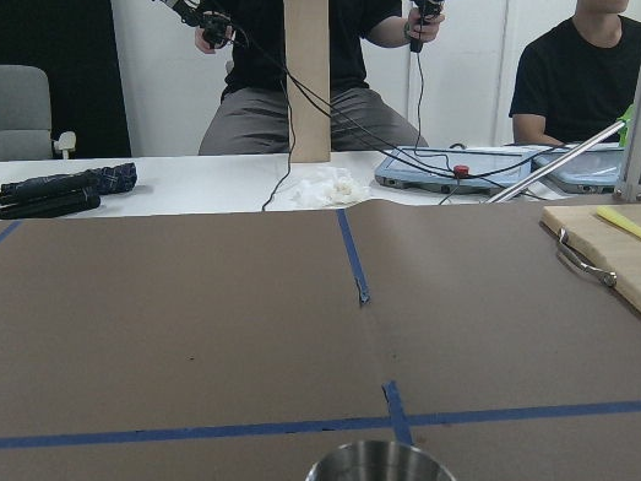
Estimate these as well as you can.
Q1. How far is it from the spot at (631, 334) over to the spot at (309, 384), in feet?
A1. 0.9 ft

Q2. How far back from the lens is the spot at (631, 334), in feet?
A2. 1.5 ft

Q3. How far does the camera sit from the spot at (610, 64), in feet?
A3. 5.5 ft

